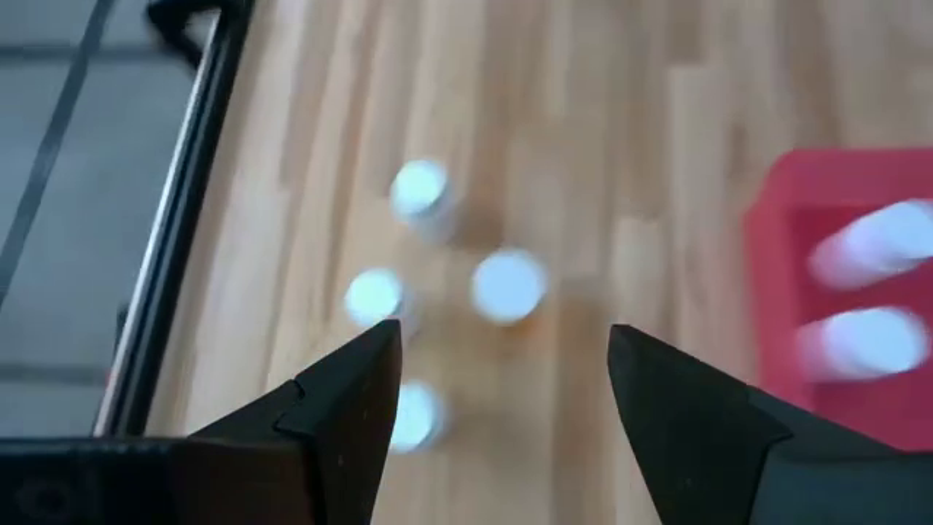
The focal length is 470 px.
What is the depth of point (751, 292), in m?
0.342
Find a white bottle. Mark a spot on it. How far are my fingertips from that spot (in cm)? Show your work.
Where the fingertips would meet: pixel (514, 350), depth ≈ 11.0 cm
White bottle: pixel (882, 245), depth ≈ 28.1 cm
Ahead = object depth − fingertip depth = 28.1 − 11.0 = 17.1 cm
Right of the fingertips ≈ 23.8 cm
Down from the fingertips ≈ -3.2 cm
Total distance = √(ahead² + right² + down²) = √(17.1² + 23.8² + (-3.2)²) = 29.5 cm
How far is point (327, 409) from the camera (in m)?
0.065
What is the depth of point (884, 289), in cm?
33.0
